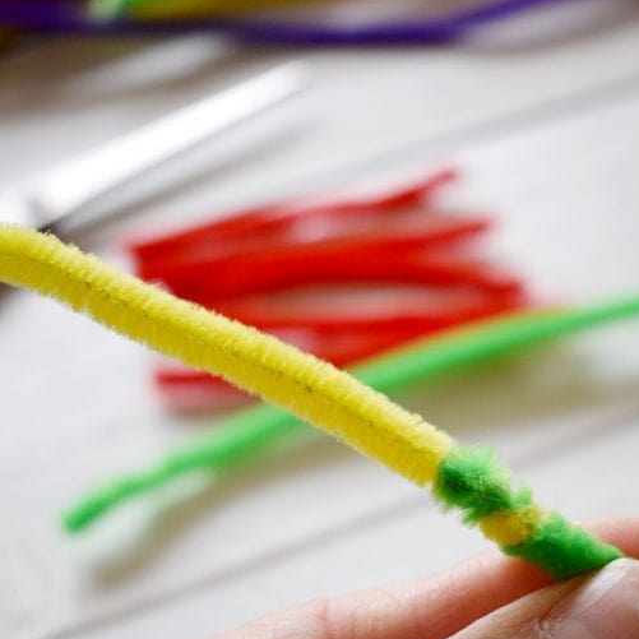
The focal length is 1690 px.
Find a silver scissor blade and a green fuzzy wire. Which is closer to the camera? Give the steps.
Silver scissor blade: pixel (147, 147), depth ≈ 30.3 cm
Green fuzzy wire: pixel (412, 371), depth ≈ 25.9 cm
Compare the depths: 25.9 < 30.3
Closer to the camera: green fuzzy wire
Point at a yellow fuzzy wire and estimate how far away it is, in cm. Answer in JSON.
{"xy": [134, 314], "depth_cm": 16.7}
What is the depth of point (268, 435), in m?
0.25
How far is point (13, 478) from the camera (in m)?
0.26
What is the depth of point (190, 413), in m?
0.26
